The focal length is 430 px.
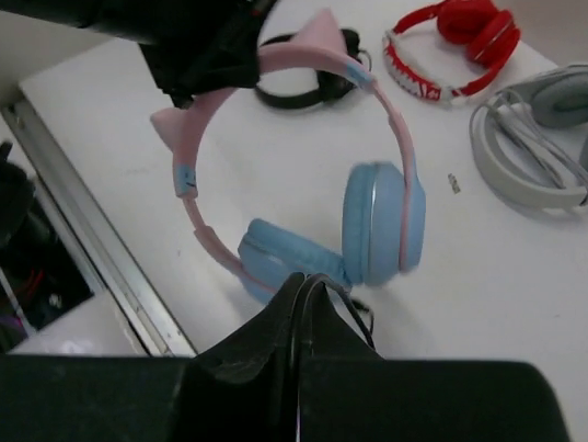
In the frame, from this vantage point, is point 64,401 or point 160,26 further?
point 160,26

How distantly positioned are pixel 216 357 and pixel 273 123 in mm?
569

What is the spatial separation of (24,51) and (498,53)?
0.697 m

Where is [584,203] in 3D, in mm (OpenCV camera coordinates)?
(353, -21, 498)

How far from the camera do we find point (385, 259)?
11.35 inches

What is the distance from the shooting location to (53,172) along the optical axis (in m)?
0.603

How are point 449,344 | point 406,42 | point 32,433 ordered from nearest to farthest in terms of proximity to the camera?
point 32,433 < point 449,344 < point 406,42

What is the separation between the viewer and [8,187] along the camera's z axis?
16.75 inches

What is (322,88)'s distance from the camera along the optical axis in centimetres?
60.7

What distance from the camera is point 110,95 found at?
2.156 feet

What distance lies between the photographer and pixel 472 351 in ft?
1.499

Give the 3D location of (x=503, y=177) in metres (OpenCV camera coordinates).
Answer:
(0.262, -0.055, 0.521)

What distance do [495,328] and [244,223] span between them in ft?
1.053

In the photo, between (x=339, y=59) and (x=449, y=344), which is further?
(x=449, y=344)

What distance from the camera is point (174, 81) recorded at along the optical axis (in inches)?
10.67

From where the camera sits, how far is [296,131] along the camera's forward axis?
2.017 feet

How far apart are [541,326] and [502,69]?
418mm

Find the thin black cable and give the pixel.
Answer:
(358, 317)
